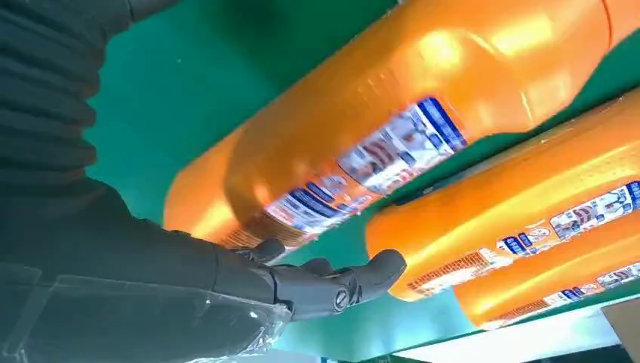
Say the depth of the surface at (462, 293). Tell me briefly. 339 millimeters, roughly.
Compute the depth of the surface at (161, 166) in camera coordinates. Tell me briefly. 257 millimeters from the camera.
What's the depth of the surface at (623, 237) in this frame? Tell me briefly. Approximately 268 millimeters.
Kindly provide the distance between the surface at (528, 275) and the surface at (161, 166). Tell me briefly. Looks like 340 millimeters.
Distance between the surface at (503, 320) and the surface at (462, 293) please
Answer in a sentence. My estimate is 48 millimeters.
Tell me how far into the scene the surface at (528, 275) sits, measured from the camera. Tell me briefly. Roughly 305 millimeters.
